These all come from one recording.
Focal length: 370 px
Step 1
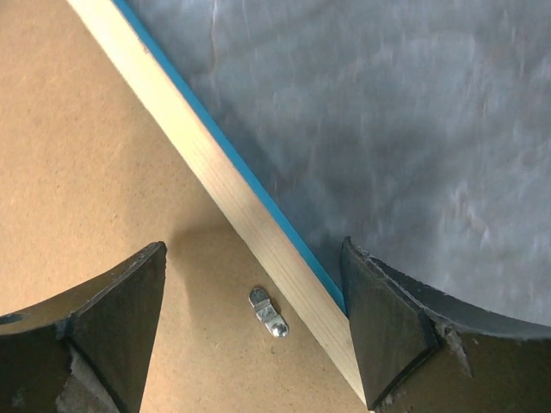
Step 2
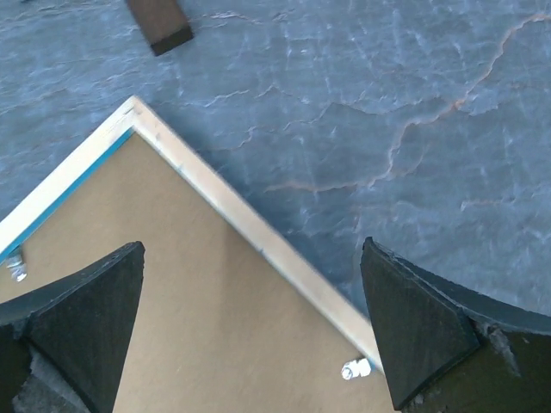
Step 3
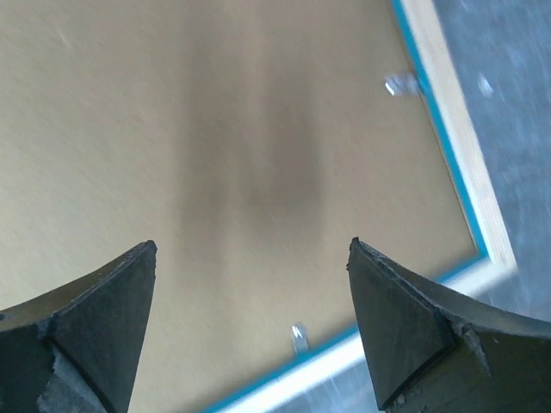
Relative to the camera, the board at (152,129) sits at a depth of eighteen centimetres.
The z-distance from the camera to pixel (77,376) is eight centimetres.
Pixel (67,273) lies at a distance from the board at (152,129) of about nine centimetres.
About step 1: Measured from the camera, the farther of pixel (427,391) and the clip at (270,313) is the clip at (270,313).
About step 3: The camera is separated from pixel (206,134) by nineteen centimetres.
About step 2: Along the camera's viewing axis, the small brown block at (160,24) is twenty-four centimetres out.
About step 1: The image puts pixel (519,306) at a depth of fifteen centimetres.
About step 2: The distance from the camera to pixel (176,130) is twenty-four centimetres.
